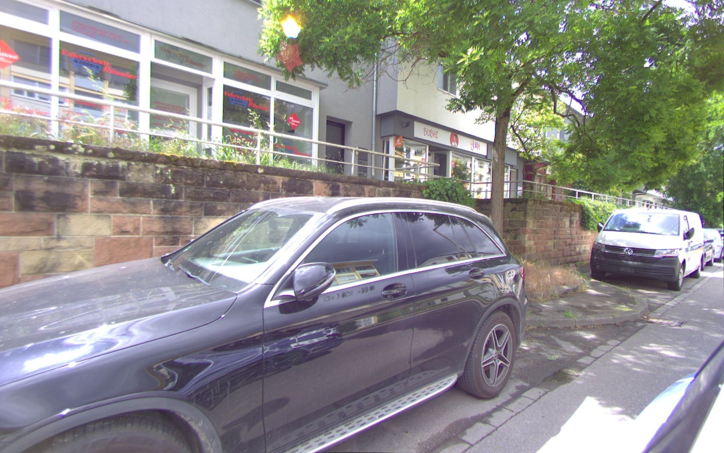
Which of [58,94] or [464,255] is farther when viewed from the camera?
[58,94]

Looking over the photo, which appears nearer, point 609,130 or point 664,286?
point 609,130

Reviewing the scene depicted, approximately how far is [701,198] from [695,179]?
5.28 feet

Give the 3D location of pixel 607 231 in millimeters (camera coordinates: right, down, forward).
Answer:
(6652, 248, 9950)

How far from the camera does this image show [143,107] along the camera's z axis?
12.7 feet

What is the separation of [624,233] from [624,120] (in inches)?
198

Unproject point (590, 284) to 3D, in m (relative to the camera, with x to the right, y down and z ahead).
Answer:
(4.85, 1.25, 7.78)

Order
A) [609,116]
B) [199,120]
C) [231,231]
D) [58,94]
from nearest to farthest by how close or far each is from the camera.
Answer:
[231,231] → [58,94] → [199,120] → [609,116]

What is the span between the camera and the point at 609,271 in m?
10.3

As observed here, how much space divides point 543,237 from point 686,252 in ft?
10.2

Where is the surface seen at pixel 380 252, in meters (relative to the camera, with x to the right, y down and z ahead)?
(0.26, 0.32, 4.11)

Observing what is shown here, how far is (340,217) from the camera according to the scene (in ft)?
7.61

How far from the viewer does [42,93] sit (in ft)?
11.1

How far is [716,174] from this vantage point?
25.5 metres

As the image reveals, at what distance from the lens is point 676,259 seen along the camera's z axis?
28.3ft

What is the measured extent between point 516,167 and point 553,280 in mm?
13377

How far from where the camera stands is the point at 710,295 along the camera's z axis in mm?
8073

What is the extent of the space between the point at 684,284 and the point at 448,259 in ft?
32.6

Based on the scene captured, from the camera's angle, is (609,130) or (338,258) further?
(609,130)

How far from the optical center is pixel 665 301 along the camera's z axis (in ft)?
23.9

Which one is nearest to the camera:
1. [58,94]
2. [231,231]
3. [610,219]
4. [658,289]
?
[231,231]

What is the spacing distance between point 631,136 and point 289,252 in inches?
202

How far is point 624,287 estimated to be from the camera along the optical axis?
7926mm
